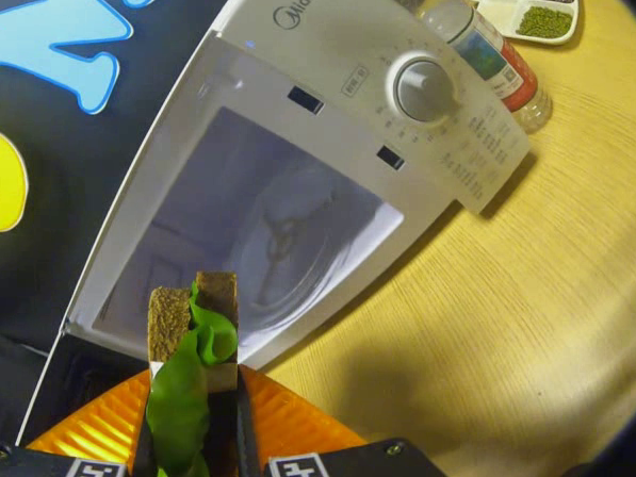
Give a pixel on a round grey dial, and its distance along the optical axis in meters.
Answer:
[424, 91], 0.166 meters

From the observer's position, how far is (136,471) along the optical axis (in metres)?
0.058

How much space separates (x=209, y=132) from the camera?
19.9 cm

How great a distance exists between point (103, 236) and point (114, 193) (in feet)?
1.246

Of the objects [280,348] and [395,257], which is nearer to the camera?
[395,257]

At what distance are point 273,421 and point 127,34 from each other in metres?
0.534

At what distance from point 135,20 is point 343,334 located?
1.716 ft

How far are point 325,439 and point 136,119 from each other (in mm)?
539

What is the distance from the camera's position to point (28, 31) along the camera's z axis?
0.299 meters

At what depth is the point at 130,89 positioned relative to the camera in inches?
16.56

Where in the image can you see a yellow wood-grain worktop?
(551, 262)

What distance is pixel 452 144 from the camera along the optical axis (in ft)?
0.655

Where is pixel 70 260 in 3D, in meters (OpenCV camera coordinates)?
(-0.509, 0.057, 0.596)

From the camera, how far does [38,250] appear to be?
562 millimetres

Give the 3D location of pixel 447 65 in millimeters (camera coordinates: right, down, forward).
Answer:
(81, -103, 161)

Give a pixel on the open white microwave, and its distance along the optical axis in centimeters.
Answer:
[315,103], 19.0 centimeters

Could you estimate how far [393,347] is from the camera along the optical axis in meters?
0.273

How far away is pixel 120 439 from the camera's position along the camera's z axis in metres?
0.070

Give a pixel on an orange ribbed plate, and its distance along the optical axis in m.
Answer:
[298, 427], 0.092 m

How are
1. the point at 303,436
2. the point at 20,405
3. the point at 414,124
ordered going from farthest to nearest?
the point at 20,405
the point at 414,124
the point at 303,436

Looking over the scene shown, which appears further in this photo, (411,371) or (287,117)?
(411,371)
